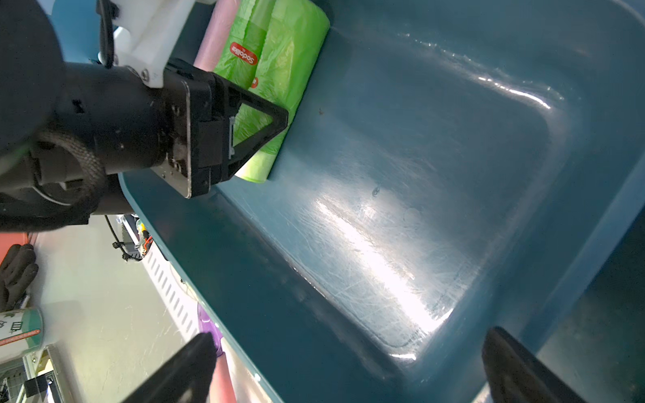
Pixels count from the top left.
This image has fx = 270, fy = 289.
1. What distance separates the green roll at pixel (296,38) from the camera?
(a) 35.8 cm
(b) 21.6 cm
b
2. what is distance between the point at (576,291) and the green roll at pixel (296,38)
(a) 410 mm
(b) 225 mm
b
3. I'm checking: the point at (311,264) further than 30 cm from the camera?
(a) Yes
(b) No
b
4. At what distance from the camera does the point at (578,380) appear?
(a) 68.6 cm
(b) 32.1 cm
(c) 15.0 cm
c
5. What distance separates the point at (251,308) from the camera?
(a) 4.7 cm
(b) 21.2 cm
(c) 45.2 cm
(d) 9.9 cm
b
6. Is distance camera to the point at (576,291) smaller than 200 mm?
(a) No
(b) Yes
b
